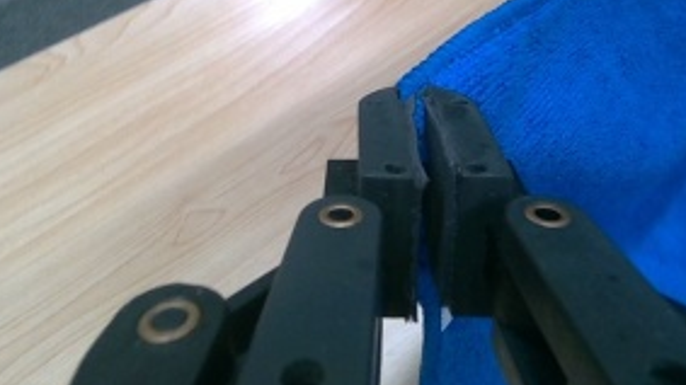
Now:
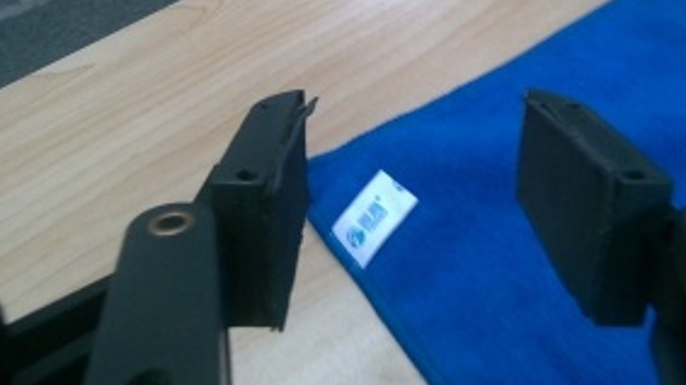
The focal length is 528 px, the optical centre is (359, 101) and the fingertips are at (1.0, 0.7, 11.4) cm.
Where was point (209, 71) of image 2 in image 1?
[50, 121]
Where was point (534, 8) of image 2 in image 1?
[326, 59]
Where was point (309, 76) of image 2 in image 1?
[139, 121]
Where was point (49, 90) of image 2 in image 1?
out of view
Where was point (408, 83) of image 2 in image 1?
[221, 124]
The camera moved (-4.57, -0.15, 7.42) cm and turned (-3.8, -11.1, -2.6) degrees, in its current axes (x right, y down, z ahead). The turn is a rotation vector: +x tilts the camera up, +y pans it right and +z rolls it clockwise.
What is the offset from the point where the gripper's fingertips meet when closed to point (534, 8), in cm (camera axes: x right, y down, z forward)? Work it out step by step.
In image 1: (326, 59)
Lens distortion: small
Corrected for the turn = (326, 59) rotated by (3.8, 11.1, 2.6) degrees = (432, 24)
Disparity in x = 432 - 534 = -102 px
Pixels from centre = 432 - 359 = 73 px
Depth = (focal length * move right - pixels from centre * move ahead) / disparity = (528 * (-4.57) - 73 * 7.42) / (-102) = (-2412.96 - 541.66) / (-102) = -2954.62 / (-102) = 29.0 cm
Right of the camera = (x - centre x) * depth / focal length = (534 - 359) * 29.0 / 528 = 9.6 cm
Down from the camera = (y - centre y) * depth / focal length = (8 - 101) * 29.0 / 528 = -5.1 cm
From the fingertips = (right, down, depth) - fingertips = (9.6, -5.1, 29.0) - (1.0, 0.7, 11.4) = (8.6, -5.8, 17.6) cm
Between the fingers? no
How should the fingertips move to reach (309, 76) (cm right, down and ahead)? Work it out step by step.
In image 1: (139, 121)
Lens distortion: small
Corrected for the turn = (139, 121) rotated by (3.8, 11.1, 2.6) degrees = (251, 79)
Disparity in x = 251 - 309 = -58 px
Pixels from centre = 251 - 359 = -108 px
Depth = (focal length * move right - pixels from centre * move ahead) / disparity = (528 * (-4.57) - (-108) * 7.42) / (-58) = (-2412.96 - (-801.36)) / (-58) = -1611.6 / (-58) = 27.8 cm
Right of the camera = (x - centre x) * depth / focal length = (309 - 359) * 27.8 / 528 = -2.6 cm
Down from the camera = (y - centre y) * depth / focal length = (76 - 101) * 27.8 / 528 = -1.3 cm
From the fingertips = (right, down, depth) - fingertips = (-2.6, -1.3, 27.8) - (1.0, 0.7, 11.4) = (-3.6, -2.0, 16.4) cm
Between the fingers? no
